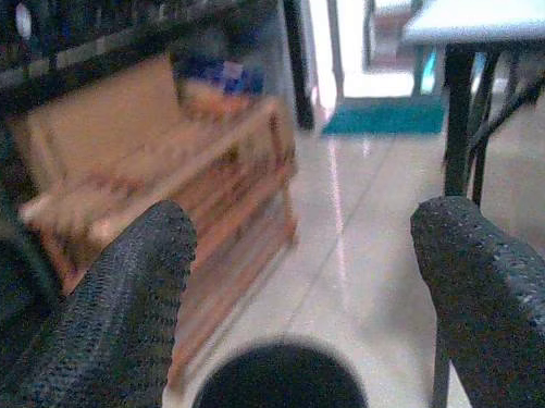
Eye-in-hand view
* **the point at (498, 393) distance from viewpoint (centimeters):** 7
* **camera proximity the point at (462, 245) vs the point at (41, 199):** point at (462, 245)
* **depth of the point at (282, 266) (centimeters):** 123
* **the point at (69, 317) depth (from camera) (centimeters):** 6
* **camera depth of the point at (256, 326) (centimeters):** 106
